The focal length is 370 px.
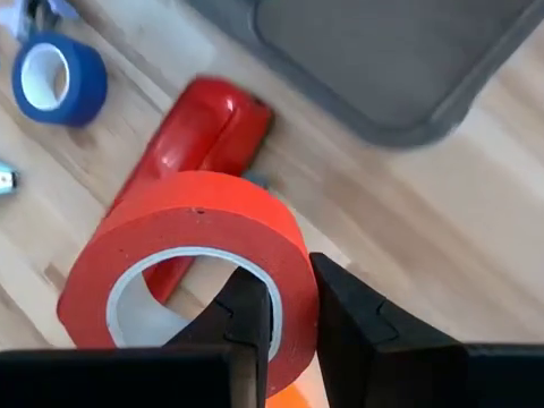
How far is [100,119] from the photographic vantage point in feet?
0.84

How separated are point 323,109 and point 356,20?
0.164ft

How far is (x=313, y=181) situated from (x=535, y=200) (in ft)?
0.37

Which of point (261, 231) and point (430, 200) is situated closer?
point (261, 231)

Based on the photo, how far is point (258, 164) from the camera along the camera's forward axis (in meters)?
0.23

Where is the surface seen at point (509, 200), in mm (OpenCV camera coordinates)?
(120, -2, 189)

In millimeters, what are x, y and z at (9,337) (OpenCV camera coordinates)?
(-225, 114, 302)

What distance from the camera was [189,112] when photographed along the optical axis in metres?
0.19

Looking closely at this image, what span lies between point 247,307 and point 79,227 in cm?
24.5

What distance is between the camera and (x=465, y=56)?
188 mm

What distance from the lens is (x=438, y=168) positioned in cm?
19.7

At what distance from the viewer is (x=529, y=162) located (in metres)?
0.18

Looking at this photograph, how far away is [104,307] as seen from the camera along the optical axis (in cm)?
8.5

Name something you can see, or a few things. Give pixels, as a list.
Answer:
- red tape roll [189, 255]

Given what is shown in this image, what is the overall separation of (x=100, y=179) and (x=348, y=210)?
17.7 cm

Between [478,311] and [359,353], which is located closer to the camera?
[359,353]

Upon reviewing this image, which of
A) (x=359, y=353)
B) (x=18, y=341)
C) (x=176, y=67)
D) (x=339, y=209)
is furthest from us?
(x=18, y=341)

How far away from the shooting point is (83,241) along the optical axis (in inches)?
10.66
